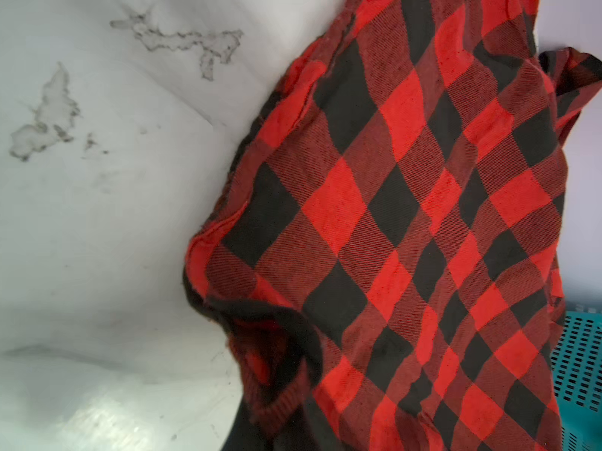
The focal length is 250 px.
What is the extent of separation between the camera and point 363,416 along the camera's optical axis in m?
0.173

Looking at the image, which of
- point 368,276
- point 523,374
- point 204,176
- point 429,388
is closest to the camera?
point 204,176

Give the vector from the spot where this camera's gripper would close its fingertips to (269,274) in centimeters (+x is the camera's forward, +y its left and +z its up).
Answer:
(2.5, 0.4, 2.8)

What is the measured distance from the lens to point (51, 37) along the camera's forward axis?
0.214 feet

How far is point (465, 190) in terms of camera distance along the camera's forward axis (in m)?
0.234

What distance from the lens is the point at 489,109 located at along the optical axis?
0.235m

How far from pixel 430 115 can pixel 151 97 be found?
18.0 cm

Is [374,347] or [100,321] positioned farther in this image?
[374,347]

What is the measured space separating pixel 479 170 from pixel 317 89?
0.626 ft

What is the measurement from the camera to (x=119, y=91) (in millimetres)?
77

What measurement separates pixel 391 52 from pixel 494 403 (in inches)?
13.65

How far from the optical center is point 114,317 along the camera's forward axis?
0.084m

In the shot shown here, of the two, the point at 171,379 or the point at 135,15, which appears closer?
the point at 135,15

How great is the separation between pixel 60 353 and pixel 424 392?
0.255 meters

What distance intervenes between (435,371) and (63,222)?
11.14 inches

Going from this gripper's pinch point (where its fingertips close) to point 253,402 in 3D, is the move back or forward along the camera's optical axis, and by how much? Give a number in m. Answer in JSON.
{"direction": "back", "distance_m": 0.026}

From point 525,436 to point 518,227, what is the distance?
216 millimetres

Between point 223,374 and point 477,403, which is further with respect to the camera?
point 477,403

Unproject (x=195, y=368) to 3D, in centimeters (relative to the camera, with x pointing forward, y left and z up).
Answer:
(10.6, 4.6, -5.8)

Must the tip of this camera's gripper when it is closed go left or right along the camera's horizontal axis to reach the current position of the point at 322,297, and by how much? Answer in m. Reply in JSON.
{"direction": "right", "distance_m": 0.022}

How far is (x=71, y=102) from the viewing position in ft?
0.229

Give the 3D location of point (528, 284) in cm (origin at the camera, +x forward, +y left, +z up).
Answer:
(29.5, -23.5, -5.8)

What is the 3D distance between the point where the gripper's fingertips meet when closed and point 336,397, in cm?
8.2

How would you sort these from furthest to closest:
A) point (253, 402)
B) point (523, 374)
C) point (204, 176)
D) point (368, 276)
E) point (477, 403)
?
point (523, 374) → point (477, 403) → point (368, 276) → point (204, 176) → point (253, 402)

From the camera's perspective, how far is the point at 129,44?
0.255 ft

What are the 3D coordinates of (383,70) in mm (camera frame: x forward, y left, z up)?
(151, -46, 84)

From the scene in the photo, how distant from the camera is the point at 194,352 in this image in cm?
10.5
